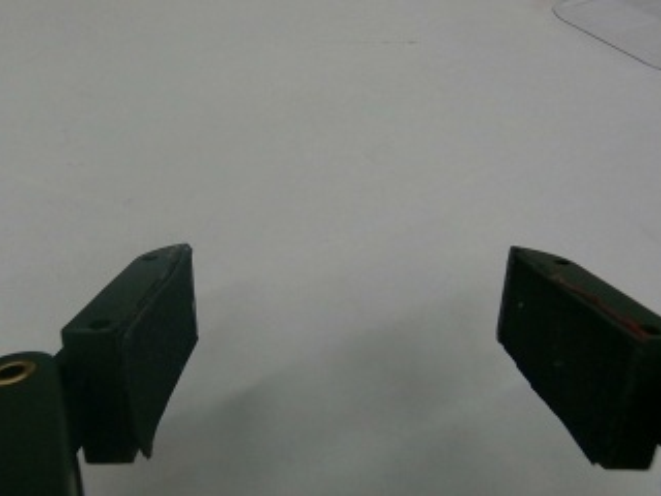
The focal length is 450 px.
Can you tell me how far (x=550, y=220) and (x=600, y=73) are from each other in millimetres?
111

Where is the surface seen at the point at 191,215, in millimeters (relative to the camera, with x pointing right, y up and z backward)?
(-50, 11, -158)

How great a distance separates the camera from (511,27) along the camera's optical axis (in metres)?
0.252

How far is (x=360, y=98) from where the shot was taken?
0.674 ft

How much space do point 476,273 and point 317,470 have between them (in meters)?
0.077

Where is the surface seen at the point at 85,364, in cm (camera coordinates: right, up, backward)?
(-3.6, -1.7, -6.3)

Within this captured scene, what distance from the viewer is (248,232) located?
0.506 feet

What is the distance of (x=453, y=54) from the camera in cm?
23.1

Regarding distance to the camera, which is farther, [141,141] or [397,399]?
[141,141]

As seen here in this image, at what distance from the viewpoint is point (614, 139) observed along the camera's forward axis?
19.2 centimetres

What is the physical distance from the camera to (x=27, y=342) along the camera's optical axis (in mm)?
125

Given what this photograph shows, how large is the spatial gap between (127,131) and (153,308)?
0.458ft

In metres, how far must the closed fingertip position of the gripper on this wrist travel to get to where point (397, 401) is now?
0.037

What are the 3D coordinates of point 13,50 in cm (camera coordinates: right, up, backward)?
(-16.7, 10.4, -22.4)

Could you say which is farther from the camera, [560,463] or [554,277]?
[560,463]

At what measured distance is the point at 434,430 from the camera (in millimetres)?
115

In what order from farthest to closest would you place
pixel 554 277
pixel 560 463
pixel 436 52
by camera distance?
pixel 436 52 → pixel 560 463 → pixel 554 277

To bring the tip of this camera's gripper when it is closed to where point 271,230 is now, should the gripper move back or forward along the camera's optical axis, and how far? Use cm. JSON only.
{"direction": "forward", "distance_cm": 4.1}

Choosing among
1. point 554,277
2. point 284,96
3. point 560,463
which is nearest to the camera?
point 554,277

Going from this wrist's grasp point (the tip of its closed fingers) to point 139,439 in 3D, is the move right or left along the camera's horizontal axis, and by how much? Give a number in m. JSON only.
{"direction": "left", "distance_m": 0.032}

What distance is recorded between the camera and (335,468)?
10.9cm

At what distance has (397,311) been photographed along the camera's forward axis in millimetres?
137

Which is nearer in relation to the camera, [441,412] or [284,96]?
[441,412]

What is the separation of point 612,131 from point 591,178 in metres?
0.036

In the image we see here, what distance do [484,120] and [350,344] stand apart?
0.123 m

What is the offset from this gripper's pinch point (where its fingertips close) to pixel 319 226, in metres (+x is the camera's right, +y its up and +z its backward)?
(-0.007, 0.015, -0.043)

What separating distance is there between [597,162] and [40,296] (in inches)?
8.20
